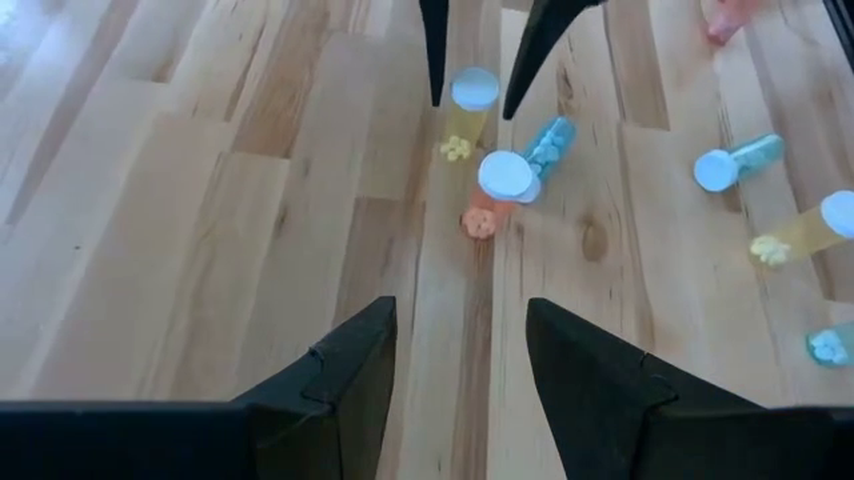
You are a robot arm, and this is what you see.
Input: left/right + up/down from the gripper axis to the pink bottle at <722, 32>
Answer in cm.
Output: Right by 23.8 cm, up by 10.0 cm
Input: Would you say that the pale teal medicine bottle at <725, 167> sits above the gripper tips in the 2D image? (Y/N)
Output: Y
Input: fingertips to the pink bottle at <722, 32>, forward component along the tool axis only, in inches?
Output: About 12.1 in
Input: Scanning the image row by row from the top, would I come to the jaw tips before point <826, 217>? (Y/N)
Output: N
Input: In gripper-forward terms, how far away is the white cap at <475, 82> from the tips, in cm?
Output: About 15.5 cm
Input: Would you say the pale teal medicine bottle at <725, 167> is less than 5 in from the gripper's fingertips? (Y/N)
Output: N
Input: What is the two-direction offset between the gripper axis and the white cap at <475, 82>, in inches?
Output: Right by 0.6 in, up by 2.3 in
